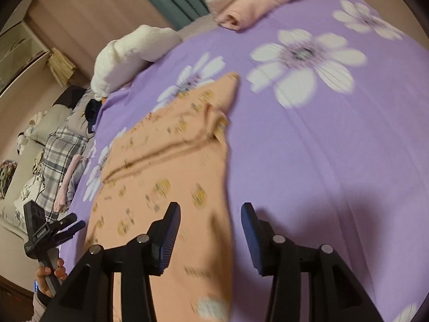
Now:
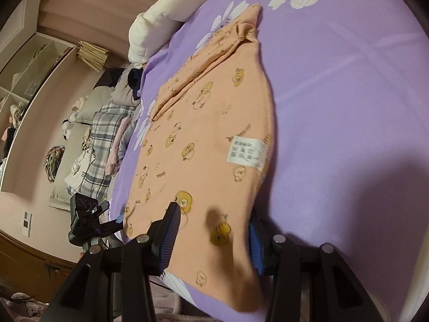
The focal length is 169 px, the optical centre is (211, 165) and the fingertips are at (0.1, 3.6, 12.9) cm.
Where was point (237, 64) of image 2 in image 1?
[200, 177]
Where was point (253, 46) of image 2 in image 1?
[221, 157]
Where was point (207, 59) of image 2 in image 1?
[166, 143]
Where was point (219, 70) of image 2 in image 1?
[178, 168]
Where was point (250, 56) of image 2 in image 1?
[216, 175]
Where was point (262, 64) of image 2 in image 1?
[227, 192]
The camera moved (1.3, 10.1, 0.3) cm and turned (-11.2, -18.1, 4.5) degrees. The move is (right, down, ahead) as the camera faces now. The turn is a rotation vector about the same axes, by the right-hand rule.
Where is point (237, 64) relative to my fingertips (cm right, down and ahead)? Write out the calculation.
In image 1: (200, 177)
Lens distortion: too large to triangulate
Depth ≈ 18.0 cm
Right of the camera ≈ 3.2 cm
Down from the camera ≈ -12.5 cm
From the fingertips = (right, down, depth) - fingertips = (3.2, -12.5, 18.0) - (0.1, 3.6, 12.9) = (3.1, -16.1, 5.1) cm
Between the fingers? no
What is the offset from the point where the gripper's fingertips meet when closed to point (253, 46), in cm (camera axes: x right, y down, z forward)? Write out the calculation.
In image 1: (221, 157)
Lens distortion: too large to triangulate
Depth ≈ 16.4 cm
Right of the camera ≈ 5.2 cm
Down from the camera ≈ -14.7 cm
From the fingertips = (right, down, depth) - fingertips = (5.2, -14.7, 16.4) - (0.1, 3.6, 12.9) = (5.1, -18.3, 3.5) cm
Between the fingers? no
